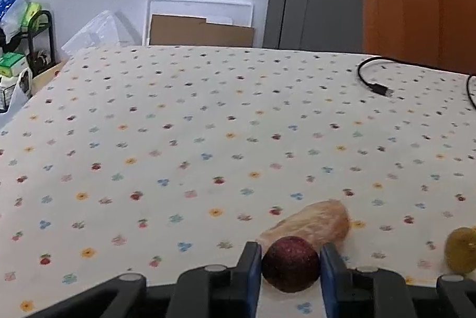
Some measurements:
the small yellow-green fruit at (464, 245) is the destination; in depth from the camera, the dark red fruit at (289, 262) goes farther
If the robot picked up the dark red fruit at (289, 262), it would carry it to the small yellow-green fruit at (464, 245) by moving it to the right in the frame.
